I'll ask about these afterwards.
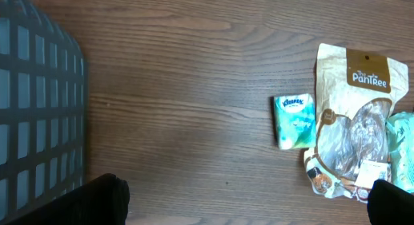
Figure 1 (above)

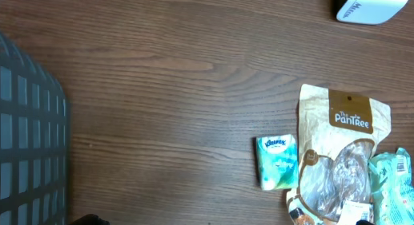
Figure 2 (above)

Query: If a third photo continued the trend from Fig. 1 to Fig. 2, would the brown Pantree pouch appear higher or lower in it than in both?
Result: Lower
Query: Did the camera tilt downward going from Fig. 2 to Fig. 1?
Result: Yes
